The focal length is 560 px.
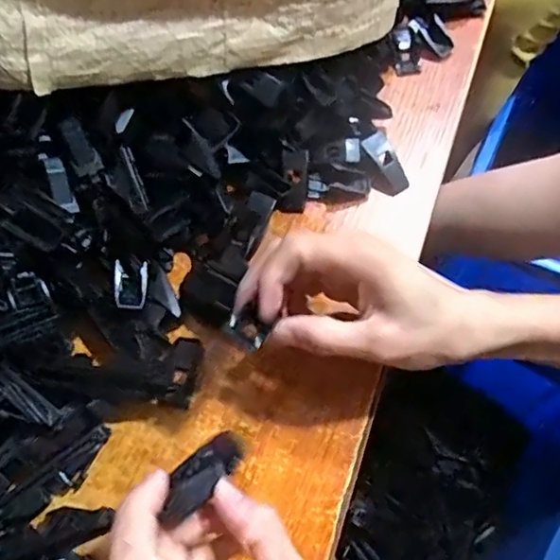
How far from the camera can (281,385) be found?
1.100ft

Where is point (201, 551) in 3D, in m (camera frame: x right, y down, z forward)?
(-0.035, 0.122, 0.254)

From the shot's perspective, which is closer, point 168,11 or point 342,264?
point 342,264

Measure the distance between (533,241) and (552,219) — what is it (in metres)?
0.028

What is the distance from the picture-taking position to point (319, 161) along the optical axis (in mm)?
386

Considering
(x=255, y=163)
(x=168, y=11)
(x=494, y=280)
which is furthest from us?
(x=494, y=280)

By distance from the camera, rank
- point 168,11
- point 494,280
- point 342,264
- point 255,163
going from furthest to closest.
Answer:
1. point 494,280
2. point 255,163
3. point 168,11
4. point 342,264

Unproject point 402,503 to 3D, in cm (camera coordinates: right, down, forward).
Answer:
(16.2, 29.5, 74.6)

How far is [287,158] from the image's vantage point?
1.253ft

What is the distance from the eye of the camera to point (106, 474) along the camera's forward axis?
1.050 feet

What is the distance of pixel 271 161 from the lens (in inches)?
14.97

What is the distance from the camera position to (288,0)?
13.05 inches

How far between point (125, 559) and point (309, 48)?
0.992 feet

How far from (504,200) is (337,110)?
0.673 feet

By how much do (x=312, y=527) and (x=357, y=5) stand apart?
313 mm

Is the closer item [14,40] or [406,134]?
[14,40]

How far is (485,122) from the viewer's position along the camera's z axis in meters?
0.769

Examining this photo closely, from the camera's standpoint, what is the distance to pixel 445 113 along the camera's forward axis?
40.9 centimetres

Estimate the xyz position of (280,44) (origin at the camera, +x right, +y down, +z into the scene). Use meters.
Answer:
(0.000, -0.144, 0.347)

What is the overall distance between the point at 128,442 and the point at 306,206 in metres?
0.187

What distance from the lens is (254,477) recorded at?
1.027 feet

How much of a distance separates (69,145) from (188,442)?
18.6 cm

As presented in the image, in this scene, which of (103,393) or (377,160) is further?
(377,160)
